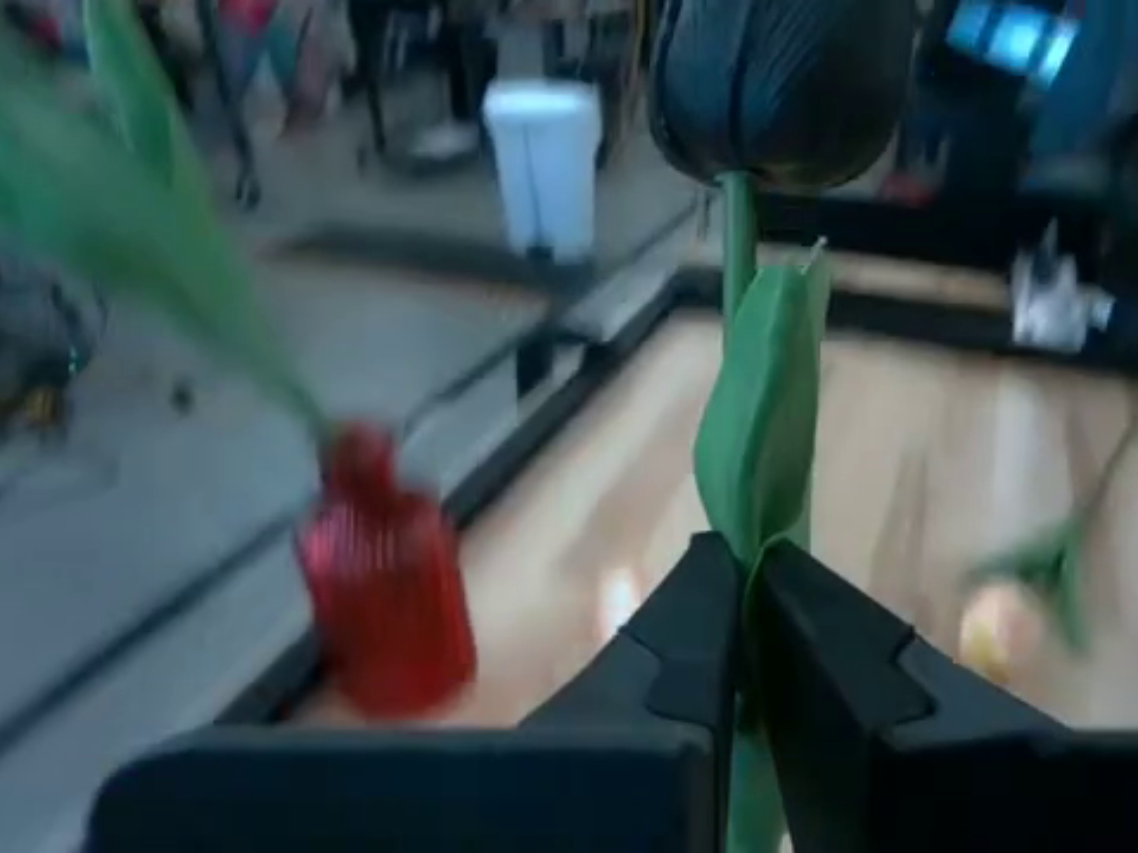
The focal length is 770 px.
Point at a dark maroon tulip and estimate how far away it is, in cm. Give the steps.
Position in the image: (776, 86)
Endpoints: (650, 94), (904, 94)
Span in pixels = 904 − 650 = 254 px
Physical span ≈ 3.4 cm
Distance from the camera = focal length × physical span / span in pixels = 770 × 3.4 / 254 = 10.3 cm
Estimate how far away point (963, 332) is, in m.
0.61
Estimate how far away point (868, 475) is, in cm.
47.0
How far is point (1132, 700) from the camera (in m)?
0.33
